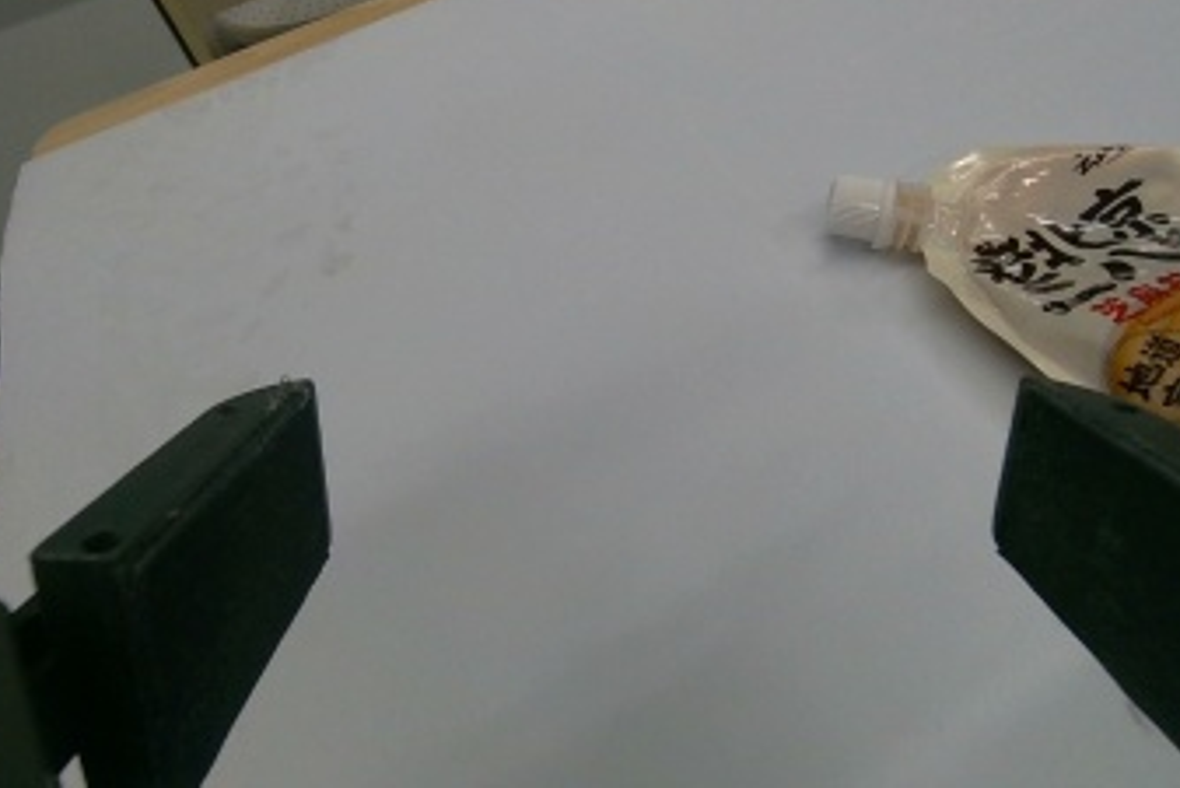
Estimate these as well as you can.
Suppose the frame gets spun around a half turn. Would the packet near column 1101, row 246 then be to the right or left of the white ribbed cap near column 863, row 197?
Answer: Left
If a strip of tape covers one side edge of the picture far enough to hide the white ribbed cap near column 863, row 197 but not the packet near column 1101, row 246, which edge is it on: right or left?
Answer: Left
